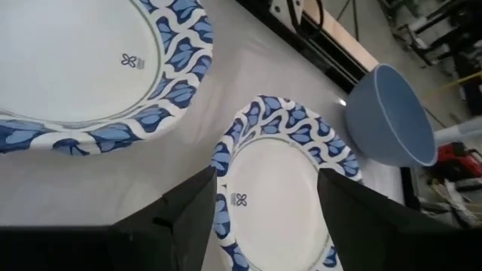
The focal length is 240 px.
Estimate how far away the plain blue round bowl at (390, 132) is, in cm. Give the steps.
True span ≈ 12.7 cm
Edge pixels: (362, 78), (411, 166)
Span in the image = sqrt((411 - 362)^2 + (166 - 78)^2) = 101 px
Depth = focal length * true span / span in the image = 240 * 12.7 / 101 = 30.2 cm
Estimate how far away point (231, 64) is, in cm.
27.3
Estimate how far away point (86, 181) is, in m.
0.157
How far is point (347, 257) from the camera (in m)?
0.080
